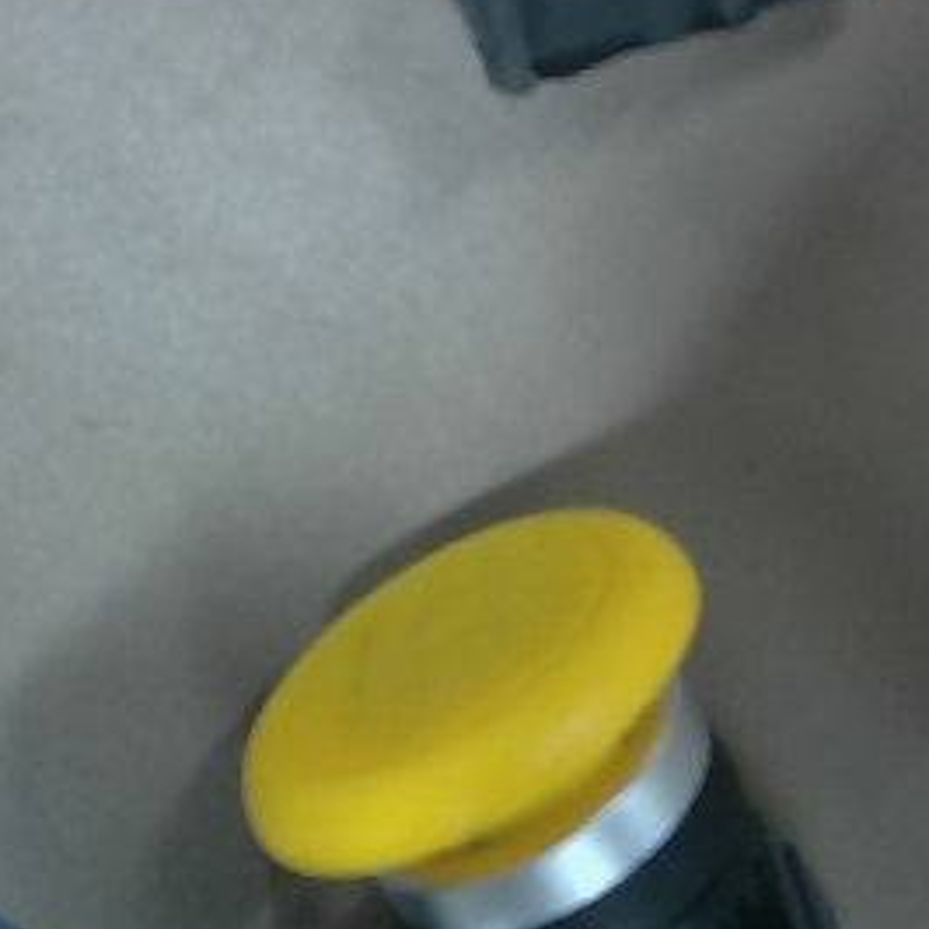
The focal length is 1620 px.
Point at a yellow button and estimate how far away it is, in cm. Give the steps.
Position in the image: (487, 686)
Edges: (247, 755), (692, 633)
Size in pixels = √((692 - 247)² + (755 - 633)²) = 461 px
Actual size ≈ 3.6 cm
Distance from the camera = focal length × actual size / size in pixels = 1620 × 3.6 / 461 = 12.7 cm
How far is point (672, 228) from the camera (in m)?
0.144
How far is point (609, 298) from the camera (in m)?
0.146
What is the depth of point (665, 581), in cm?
12.3
